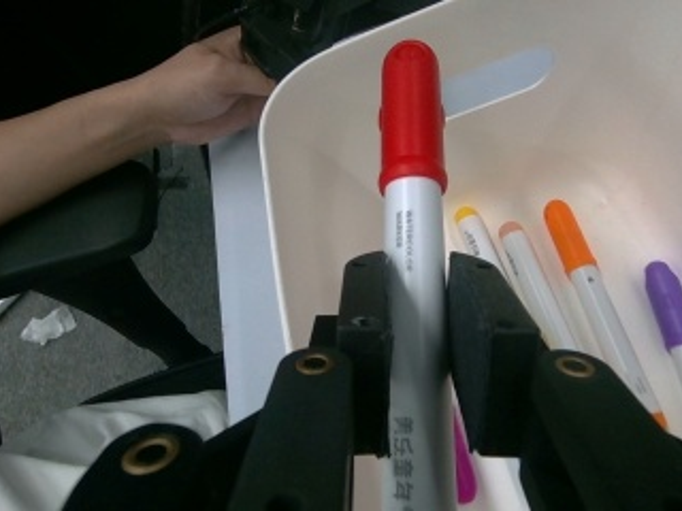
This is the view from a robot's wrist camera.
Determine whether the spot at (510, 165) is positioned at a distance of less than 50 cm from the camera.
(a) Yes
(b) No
a
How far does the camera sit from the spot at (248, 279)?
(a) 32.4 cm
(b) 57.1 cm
a
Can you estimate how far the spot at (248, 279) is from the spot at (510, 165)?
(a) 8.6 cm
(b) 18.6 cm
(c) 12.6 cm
b
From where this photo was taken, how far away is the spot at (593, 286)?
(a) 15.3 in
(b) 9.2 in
b
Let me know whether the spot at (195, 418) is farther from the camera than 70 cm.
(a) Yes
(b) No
b
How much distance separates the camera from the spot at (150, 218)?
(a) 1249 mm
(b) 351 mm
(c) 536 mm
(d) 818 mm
b
